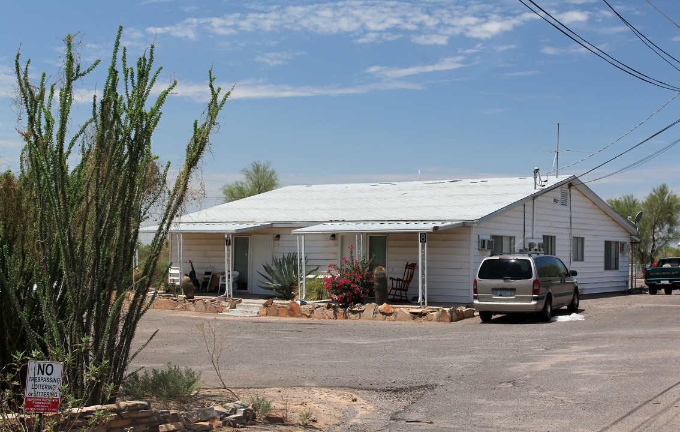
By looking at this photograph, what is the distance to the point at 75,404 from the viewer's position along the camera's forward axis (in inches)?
216

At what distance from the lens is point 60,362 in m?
4.89

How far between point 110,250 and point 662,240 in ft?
158

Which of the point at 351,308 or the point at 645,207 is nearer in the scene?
the point at 351,308

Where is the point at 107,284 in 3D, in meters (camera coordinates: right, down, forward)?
(-2.09, 0.62, 5.75)

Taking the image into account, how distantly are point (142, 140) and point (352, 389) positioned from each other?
4.11 meters

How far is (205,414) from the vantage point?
5898 millimetres

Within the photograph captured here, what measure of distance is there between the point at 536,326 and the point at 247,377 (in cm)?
819

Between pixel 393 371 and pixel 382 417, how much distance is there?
7.71 feet

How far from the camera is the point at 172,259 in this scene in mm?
23891

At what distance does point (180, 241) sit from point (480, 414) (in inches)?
541

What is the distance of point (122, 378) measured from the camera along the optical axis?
6074mm

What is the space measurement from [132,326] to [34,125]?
6.66 feet

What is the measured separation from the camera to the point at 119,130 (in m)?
5.72

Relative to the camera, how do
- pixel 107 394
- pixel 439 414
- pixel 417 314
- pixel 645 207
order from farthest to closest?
1. pixel 645 207
2. pixel 417 314
3. pixel 439 414
4. pixel 107 394

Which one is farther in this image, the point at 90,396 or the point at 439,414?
the point at 439,414

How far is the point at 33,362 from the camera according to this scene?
189 inches

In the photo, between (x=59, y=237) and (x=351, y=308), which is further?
(x=351, y=308)

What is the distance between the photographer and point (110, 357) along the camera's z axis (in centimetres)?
588

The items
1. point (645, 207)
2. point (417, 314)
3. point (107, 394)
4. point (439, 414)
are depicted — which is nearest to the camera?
point (107, 394)

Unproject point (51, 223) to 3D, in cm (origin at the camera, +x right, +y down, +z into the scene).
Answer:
(-254, 7, 564)

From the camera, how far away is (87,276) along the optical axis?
565cm

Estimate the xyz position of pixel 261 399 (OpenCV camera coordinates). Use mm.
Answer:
(-837, 1951, 6797)
